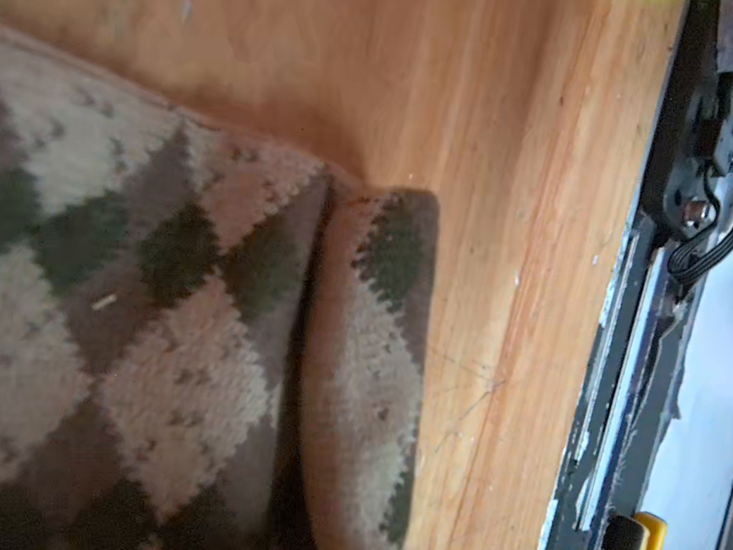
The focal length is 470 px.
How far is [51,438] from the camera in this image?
6.7 centimetres

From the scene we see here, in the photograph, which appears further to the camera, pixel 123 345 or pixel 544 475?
pixel 544 475

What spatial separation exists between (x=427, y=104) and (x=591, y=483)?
205mm

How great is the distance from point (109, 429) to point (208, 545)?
0.026 meters

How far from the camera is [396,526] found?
0.082m

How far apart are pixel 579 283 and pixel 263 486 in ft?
0.480

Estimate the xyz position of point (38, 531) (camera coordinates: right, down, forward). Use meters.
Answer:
(-0.049, 0.036, 0.067)

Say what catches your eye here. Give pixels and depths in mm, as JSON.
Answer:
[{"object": "argyle sock", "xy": [102, 358], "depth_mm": 70}]

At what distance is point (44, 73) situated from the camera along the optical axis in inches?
2.48

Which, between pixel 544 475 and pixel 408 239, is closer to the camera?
pixel 408 239

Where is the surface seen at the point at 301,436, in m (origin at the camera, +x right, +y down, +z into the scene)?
(-0.012, 0.027, 0.083)

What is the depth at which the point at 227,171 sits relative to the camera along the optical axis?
8.1 centimetres

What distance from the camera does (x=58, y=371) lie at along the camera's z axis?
0.220 feet

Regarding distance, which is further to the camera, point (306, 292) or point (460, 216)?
point (460, 216)

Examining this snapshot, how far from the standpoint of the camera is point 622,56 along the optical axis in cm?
17.9

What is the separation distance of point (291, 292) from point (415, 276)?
0.022 meters

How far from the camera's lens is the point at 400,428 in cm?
8.3

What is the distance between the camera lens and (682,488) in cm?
34.7
